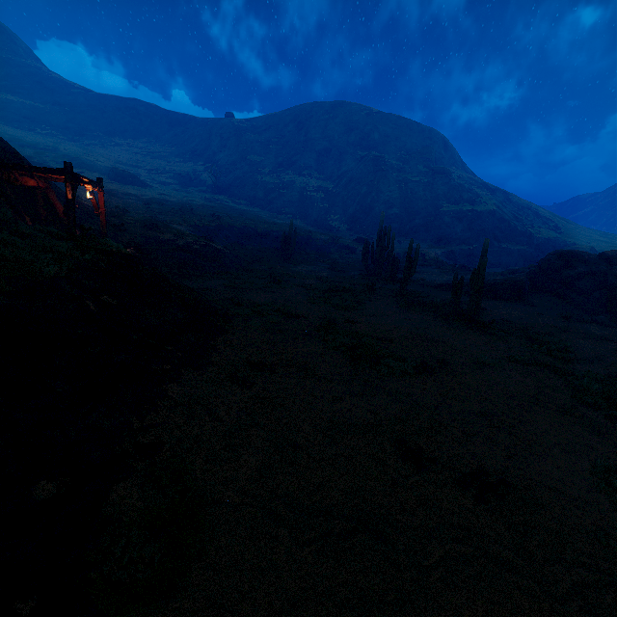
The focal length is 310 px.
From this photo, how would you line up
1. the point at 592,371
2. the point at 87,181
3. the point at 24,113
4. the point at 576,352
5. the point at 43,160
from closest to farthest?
the point at 592,371 < the point at 576,352 < the point at 87,181 < the point at 43,160 < the point at 24,113

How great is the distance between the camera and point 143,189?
52.7 m

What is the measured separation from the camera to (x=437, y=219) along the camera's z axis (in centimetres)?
5459

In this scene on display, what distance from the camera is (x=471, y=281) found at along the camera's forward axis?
14383 mm

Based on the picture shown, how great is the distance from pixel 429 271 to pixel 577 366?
82.1ft

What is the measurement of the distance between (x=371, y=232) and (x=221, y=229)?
2953 centimetres

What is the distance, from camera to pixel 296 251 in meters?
38.0

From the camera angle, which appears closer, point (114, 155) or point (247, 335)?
point (247, 335)

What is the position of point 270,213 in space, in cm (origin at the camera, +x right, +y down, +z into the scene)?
(-731, -1824, 5925)

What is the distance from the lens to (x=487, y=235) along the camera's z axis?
164 ft

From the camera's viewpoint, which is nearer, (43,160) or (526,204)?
(43,160)

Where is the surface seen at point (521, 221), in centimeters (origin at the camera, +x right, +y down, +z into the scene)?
(4025, -1652, 5841)

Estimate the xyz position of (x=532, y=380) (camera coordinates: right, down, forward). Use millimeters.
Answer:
(6380, 2044, 8781)

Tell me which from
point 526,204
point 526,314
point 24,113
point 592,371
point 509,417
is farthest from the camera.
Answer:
point 24,113

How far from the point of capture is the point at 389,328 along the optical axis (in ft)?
41.3

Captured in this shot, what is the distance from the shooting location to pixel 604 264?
2130 centimetres

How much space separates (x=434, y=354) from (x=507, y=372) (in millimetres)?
2065

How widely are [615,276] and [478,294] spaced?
11.7 meters

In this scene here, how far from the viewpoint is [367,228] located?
5594 centimetres

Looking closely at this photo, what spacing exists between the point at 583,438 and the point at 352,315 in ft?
28.9

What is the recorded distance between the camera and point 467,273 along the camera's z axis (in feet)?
107

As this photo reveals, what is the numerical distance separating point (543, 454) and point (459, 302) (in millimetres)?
10483

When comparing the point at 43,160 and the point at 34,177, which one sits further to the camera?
the point at 43,160
